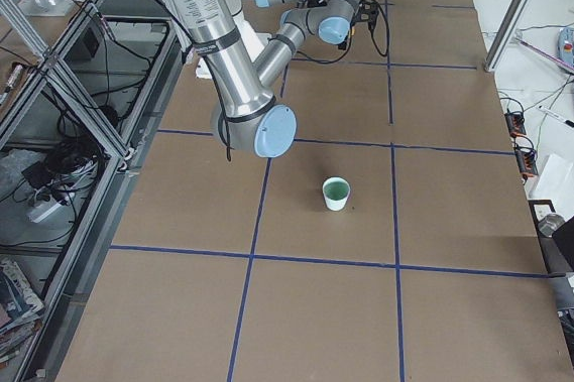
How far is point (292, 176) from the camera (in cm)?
116.9
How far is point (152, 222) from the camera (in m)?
1.081
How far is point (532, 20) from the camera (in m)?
1.801
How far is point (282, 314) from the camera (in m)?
0.937
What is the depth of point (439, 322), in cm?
92.9
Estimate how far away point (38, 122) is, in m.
2.222
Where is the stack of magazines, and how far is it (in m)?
(21, 308), 1.523 m
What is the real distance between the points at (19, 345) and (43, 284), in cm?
25.2
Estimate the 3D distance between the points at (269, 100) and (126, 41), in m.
2.347
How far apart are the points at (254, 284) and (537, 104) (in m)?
1.262
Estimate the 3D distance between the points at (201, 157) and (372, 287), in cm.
66.9
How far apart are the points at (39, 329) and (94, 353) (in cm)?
99.9
